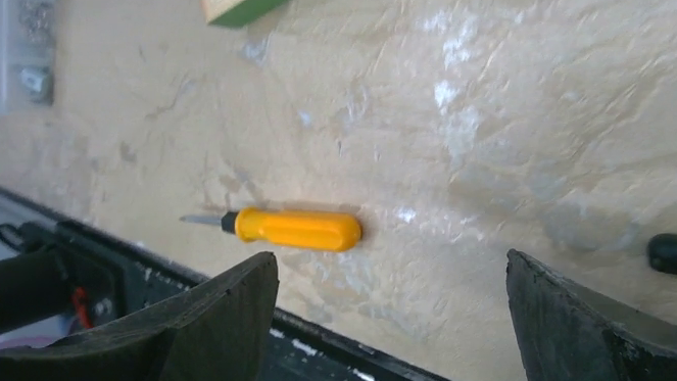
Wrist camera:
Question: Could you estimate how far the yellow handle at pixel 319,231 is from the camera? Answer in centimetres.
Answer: Approximately 20.2 centimetres.

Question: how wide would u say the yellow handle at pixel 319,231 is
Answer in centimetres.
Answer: My estimate is 1.6 centimetres.

